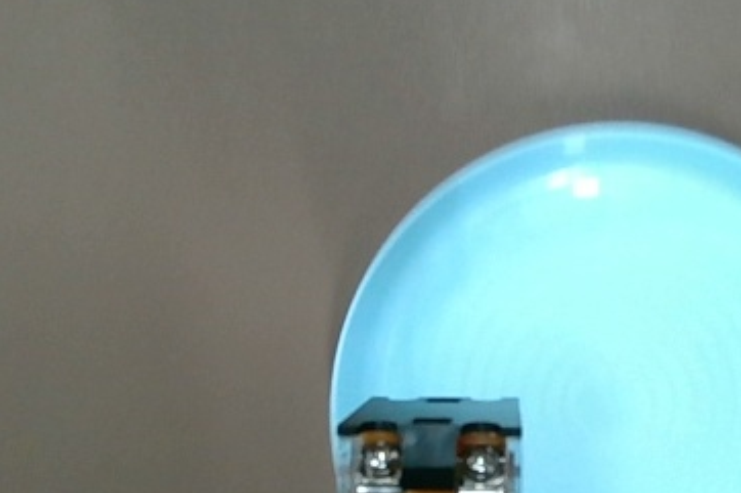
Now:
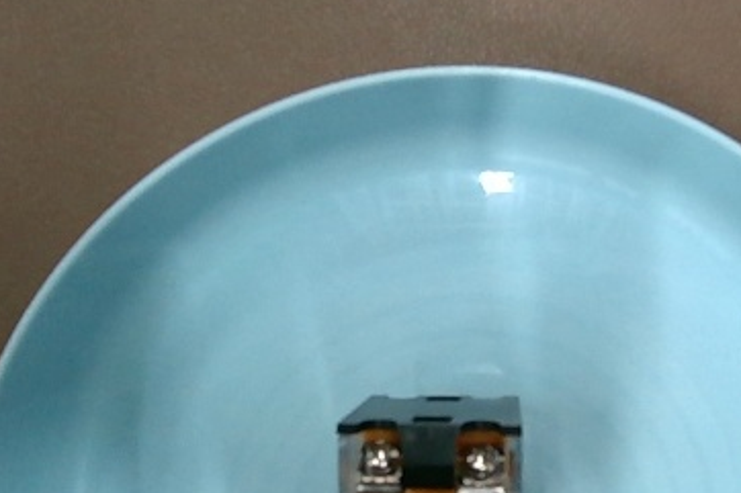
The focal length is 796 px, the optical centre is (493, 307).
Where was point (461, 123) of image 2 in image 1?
[593, 154]
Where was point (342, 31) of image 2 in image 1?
[518, 103]
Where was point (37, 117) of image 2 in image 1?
[348, 166]
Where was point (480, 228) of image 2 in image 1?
[605, 213]
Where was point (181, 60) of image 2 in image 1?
[426, 127]
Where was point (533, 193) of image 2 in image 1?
[635, 191]
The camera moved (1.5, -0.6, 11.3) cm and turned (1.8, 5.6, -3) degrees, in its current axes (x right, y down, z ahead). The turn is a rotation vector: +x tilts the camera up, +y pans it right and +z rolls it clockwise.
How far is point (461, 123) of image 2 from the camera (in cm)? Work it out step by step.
In image 1: (593, 154)
Lens distortion: small
Corrected for the turn = (593, 154) rotated by (-1.8, -5.6, 3) degrees = (521, 184)
Parallax in y = 184 - 123 = 61 px
Pixels from centre = 184 - 307 = -123 px
Depth = (focal length × move down - pixels from centre × move ahead) / parallax = (796 × (-0.6) - (-123) × 11.3) / 61 = (-477.6 - (-1389.9)) / 61 = 912.3 / 61 = 15.0 cm
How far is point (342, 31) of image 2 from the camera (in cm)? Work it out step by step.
In image 1: (518, 103)
Lens distortion: small
Corrected for the turn = (518, 103) rotated by (-1.8, -5.6, 3) degrees = (450, 129)
Parallax in x = 450 - 342 = 108 px
Pixels from centre = 450 - 493 = -43 px
Depth = (focal length × move right - pixels from centre × move ahead) / parallax = (796 × 1.5 - (-43) × 11.3) / 108 = (1194 - (-485.9)) / 108 = 1679.9 / 108 = 15.6 cm
